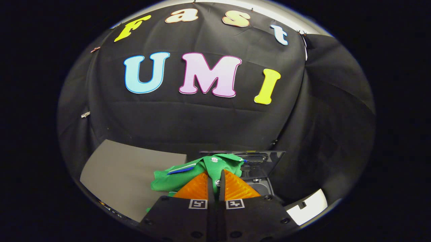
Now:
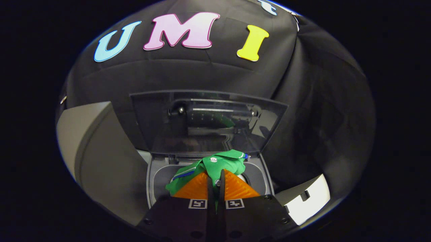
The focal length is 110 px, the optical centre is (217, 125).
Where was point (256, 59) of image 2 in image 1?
[269, 102]
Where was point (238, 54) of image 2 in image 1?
[255, 100]
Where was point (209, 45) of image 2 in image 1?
[234, 95]
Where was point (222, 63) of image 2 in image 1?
[243, 109]
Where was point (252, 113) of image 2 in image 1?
[264, 159]
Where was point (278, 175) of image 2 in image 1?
[285, 193]
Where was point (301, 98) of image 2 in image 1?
[304, 131]
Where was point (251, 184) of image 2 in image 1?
hidden
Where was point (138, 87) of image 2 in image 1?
[174, 124]
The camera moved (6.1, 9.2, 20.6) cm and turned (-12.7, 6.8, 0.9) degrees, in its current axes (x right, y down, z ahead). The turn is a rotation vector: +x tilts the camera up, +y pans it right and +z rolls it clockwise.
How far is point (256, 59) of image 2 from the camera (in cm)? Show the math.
Match in image 1: (269, 102)
Lens distortion: too large to triangulate
Depth ≈ 53.0 cm
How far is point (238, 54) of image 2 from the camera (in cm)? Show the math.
Match in image 1: (255, 100)
Lens distortion: too large to triangulate
Depth ≈ 49.3 cm
